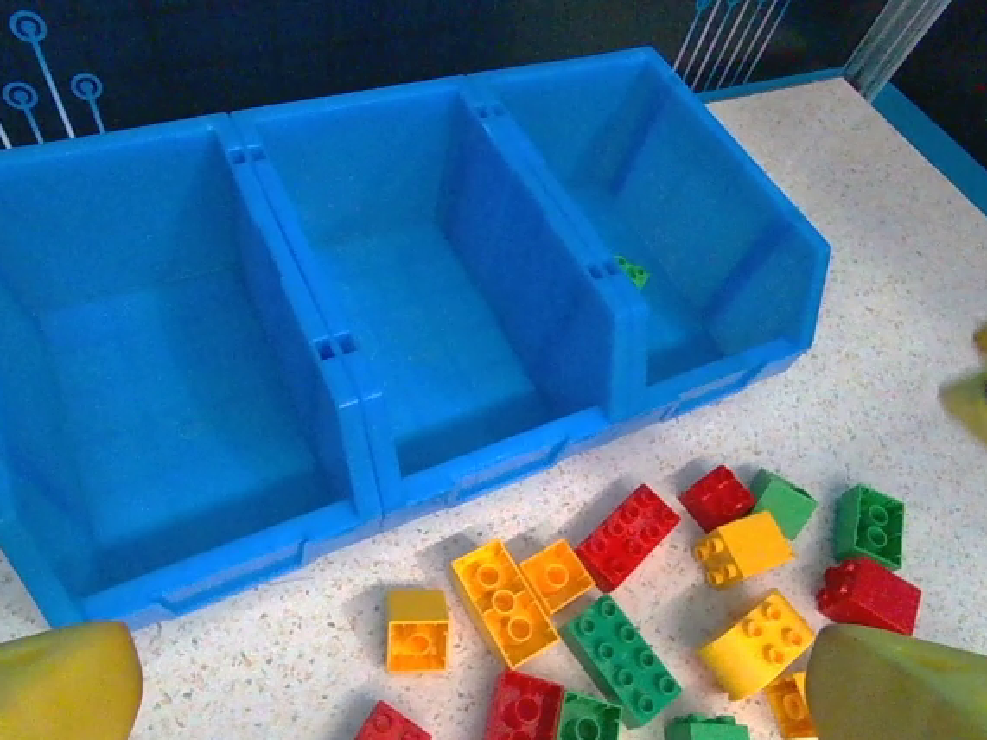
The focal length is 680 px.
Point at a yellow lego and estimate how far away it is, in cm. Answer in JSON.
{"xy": [512, 618], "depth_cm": 35.6}
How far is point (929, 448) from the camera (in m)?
0.486
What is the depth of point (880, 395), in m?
0.504
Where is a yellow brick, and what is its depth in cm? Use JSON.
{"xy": [557, 578], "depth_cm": 37.9}
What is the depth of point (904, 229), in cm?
60.5
